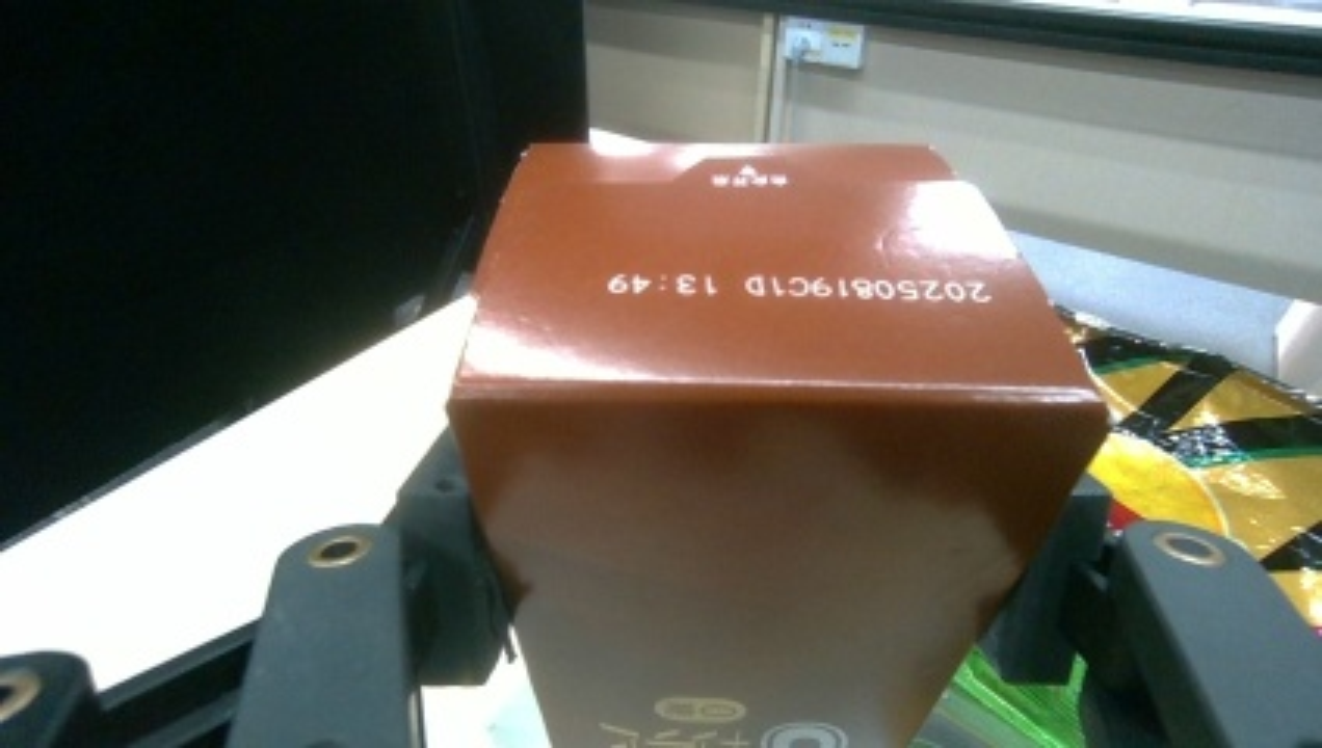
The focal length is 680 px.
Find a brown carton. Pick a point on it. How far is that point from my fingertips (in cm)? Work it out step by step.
Where the fingertips would meet: pixel (714, 414), depth ≈ 11.2 cm
Brown carton: pixel (765, 469), depth ≈ 6.2 cm
Forward = object depth - fingertip depth = 6.2 - 11.2 = -5.0 cm
Right of the fingertips ≈ 0.1 cm
Down from the fingertips ≈ 0.2 cm
Total distance = √(forward² + right² + down²) = √((-5.0)² + 0.1² + 0.2²) = 5.0 cm
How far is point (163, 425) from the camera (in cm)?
104.7
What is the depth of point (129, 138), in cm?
87.8
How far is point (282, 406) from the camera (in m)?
0.469
